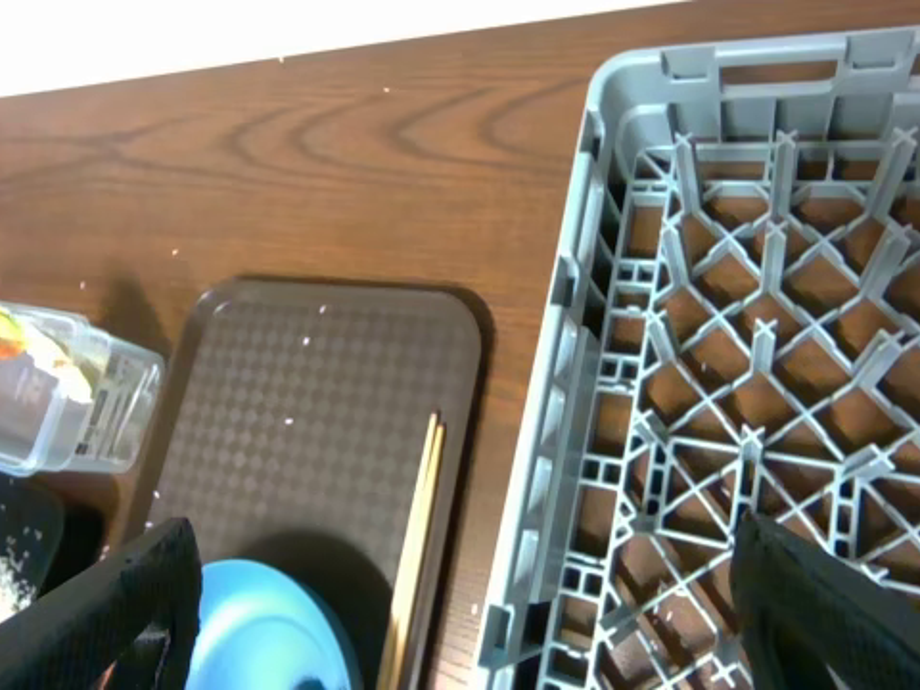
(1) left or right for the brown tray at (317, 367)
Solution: left
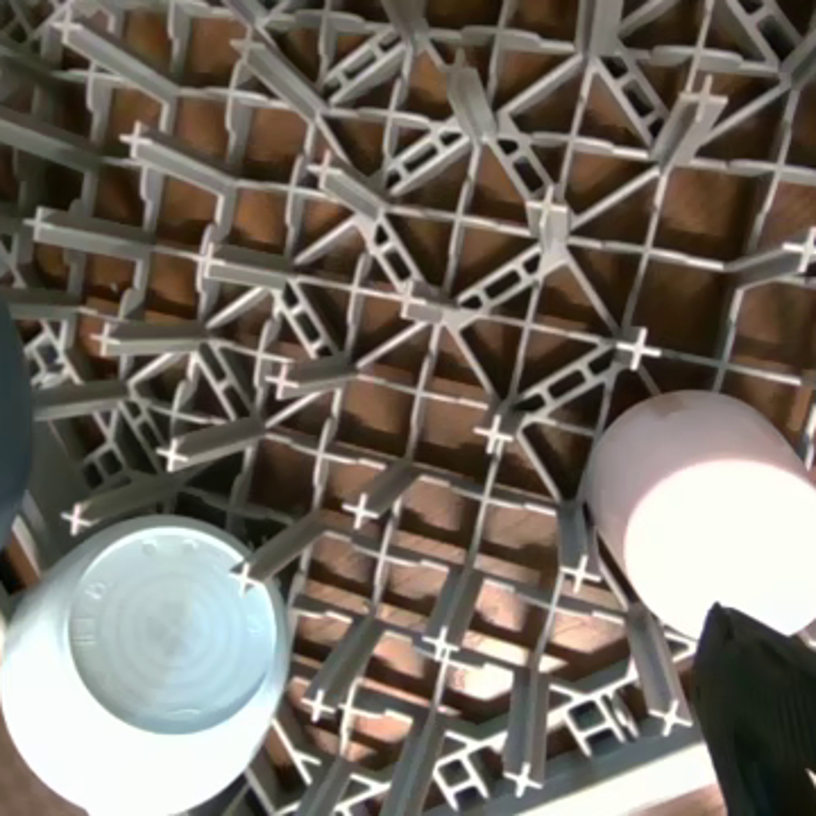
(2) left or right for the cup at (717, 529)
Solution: right
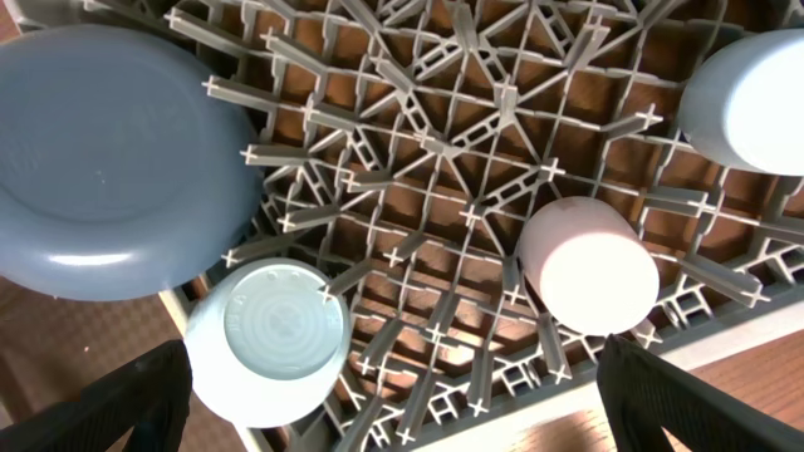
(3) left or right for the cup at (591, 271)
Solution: right
